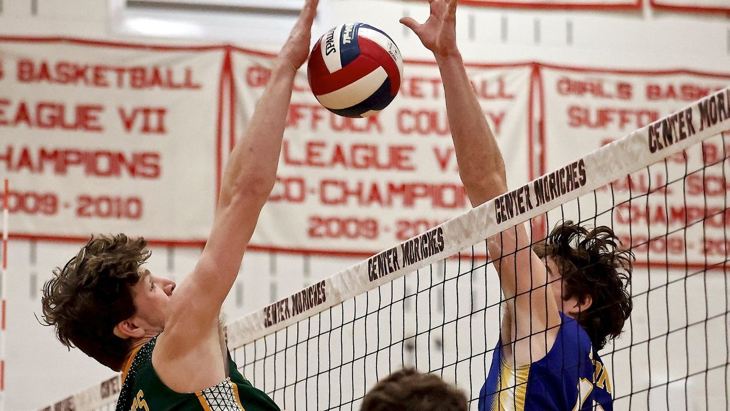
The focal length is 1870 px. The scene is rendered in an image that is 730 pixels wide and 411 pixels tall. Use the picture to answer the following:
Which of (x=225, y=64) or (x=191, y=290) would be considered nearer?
(x=191, y=290)

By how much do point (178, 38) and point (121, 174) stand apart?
171 cm

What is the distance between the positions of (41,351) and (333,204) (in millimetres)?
3254

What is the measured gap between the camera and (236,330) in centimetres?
977

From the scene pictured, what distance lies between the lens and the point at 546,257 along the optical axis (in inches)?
268

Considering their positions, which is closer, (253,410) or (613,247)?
(253,410)

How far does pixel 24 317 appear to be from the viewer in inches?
682

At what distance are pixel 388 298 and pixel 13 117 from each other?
3976 mm

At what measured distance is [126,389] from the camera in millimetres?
5789

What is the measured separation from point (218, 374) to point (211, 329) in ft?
0.44

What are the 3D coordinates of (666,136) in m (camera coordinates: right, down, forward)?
(0.93, -0.21, 5.79)

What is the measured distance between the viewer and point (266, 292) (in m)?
18.2

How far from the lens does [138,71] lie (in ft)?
60.4

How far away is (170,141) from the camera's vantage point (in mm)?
18234

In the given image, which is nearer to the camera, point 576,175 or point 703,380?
point 576,175

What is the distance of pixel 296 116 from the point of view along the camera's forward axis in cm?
1867

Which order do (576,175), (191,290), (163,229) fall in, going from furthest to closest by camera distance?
(163,229)
(576,175)
(191,290)

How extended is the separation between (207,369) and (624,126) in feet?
48.2

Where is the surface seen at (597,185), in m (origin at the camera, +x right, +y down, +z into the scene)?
(0.77, -0.07, 6.20)

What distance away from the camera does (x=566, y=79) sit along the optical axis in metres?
19.6

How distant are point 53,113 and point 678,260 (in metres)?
6.47

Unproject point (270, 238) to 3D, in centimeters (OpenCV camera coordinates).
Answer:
(-93, 33, 1822)

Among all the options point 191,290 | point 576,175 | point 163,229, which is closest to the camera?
point 191,290
